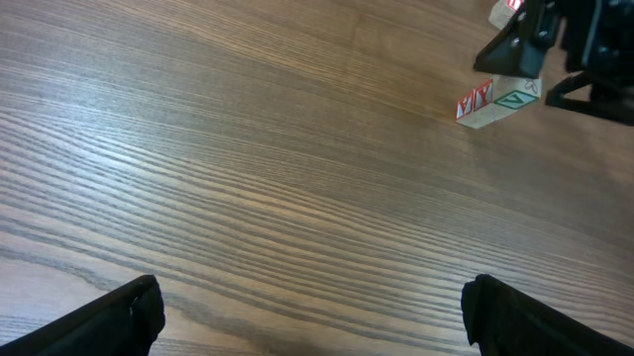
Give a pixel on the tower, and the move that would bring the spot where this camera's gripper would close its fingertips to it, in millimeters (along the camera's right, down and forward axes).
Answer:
(500, 99), offset (179, -111, 216)

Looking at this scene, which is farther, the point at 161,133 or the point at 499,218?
the point at 499,218

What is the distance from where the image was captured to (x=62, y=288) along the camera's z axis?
25.1 centimetres

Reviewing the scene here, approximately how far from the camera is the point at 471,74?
15.54 inches

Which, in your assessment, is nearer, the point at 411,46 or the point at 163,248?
the point at 163,248

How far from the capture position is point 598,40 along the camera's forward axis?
8.21 inches

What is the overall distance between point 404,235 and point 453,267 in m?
0.064

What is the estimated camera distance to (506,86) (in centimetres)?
30.4

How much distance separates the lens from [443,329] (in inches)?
12.62

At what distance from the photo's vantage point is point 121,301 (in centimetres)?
7.8

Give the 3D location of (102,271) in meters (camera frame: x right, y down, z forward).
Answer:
(-0.175, 0.076, 0.259)

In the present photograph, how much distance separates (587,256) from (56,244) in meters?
0.551

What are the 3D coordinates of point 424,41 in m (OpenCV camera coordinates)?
(0.129, -0.167, 0.387)

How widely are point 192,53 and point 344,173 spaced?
0.626 ft

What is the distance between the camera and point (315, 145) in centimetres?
32.6

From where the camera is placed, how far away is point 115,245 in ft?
0.870

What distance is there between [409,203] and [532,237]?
0.525 ft

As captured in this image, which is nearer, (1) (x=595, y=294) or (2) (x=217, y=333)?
(2) (x=217, y=333)
